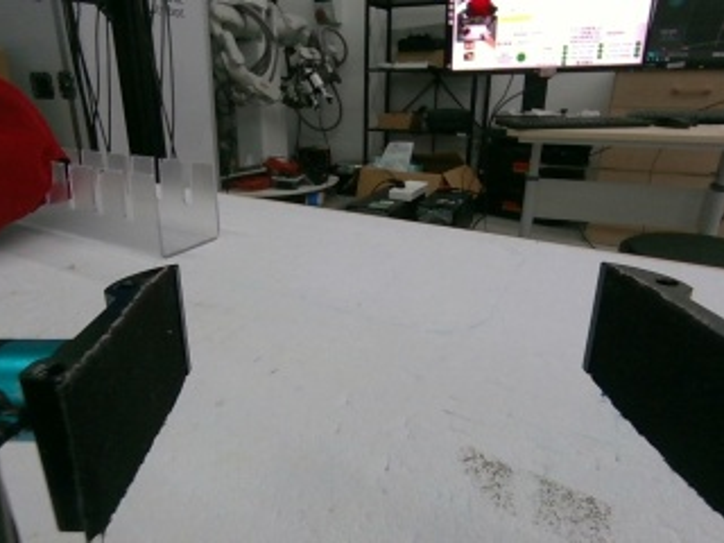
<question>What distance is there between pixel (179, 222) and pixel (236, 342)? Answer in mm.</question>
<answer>216 millimeters</answer>
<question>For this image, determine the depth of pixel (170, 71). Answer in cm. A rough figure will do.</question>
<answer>231 centimeters</answer>
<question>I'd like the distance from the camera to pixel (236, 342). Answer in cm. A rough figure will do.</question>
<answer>26 centimeters</answer>
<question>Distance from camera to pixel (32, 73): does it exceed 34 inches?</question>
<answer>Yep</answer>
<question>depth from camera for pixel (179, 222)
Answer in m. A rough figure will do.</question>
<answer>0.44 meters</answer>
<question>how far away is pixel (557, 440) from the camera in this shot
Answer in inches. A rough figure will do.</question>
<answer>8 inches</answer>
